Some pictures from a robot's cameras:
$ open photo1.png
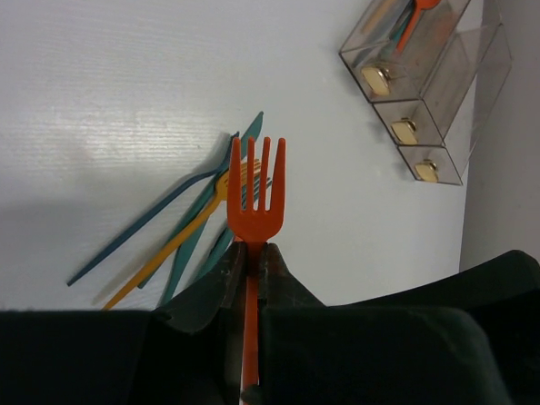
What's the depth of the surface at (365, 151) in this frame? approximately 43.5 cm
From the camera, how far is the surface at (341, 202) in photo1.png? approximately 42.1 cm
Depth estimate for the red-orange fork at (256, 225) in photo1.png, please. approximately 14.0 cm
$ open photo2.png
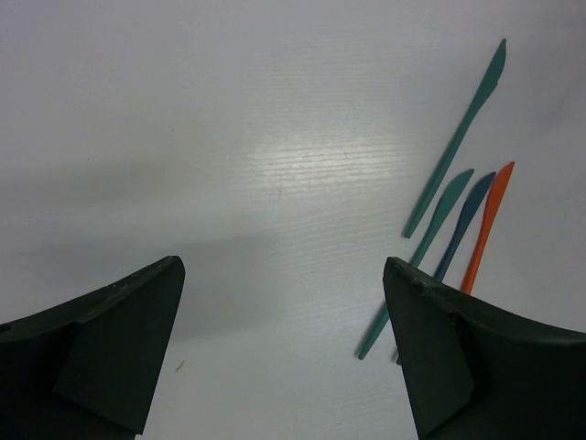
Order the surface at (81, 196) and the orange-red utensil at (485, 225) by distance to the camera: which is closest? the surface at (81, 196)
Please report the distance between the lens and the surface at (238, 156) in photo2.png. approximately 26.2 cm
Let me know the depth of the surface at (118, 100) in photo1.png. approximately 25.4 cm
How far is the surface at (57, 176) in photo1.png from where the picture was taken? approximately 23.6 cm
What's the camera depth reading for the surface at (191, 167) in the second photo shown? approximately 25.6 cm
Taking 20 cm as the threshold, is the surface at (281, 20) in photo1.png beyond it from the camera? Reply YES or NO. YES
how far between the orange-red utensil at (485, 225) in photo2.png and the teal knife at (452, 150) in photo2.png approximately 7.3 cm
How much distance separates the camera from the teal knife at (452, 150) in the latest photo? approximately 29.9 cm
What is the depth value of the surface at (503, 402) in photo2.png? approximately 6.6 cm
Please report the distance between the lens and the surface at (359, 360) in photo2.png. approximately 30.4 cm
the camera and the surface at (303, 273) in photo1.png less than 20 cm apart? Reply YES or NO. NO
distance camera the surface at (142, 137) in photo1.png approximately 26.7 cm
